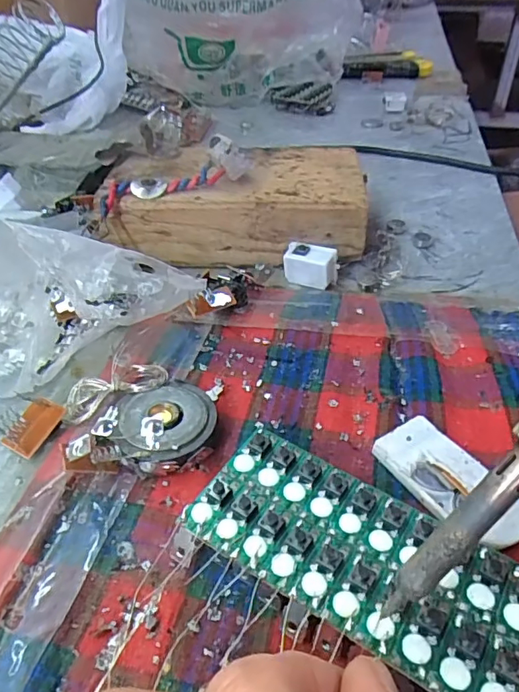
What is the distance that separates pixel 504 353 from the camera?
0.229 meters

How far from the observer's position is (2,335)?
0.238 metres

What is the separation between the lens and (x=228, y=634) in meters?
0.144

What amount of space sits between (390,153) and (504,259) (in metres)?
0.161

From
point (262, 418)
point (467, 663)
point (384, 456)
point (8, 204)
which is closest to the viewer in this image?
point (467, 663)

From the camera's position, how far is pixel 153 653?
0.140m

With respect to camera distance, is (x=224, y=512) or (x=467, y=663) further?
(x=224, y=512)

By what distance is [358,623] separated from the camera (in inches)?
5.20

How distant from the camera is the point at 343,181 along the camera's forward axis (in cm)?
28.7

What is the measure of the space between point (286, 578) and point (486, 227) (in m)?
0.270

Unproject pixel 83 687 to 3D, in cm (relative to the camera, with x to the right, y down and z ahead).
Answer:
(-4.5, 8.8, 13.4)

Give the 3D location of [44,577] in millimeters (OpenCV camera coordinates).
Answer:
(-64, 69, 156)

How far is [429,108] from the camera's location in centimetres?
51.1

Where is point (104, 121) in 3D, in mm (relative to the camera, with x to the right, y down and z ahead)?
(-141, -205, 477)

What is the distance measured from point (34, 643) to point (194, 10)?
0.441 meters

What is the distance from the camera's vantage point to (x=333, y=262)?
269 mm

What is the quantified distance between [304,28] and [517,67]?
2.143 metres

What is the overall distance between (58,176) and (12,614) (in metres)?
0.297

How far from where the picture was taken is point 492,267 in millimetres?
294

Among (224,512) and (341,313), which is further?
(341,313)

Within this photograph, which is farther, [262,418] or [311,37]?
[311,37]

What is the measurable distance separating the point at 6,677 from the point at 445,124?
0.505 m

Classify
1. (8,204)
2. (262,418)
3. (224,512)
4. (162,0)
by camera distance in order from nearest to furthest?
1. (224,512)
2. (262,418)
3. (8,204)
4. (162,0)
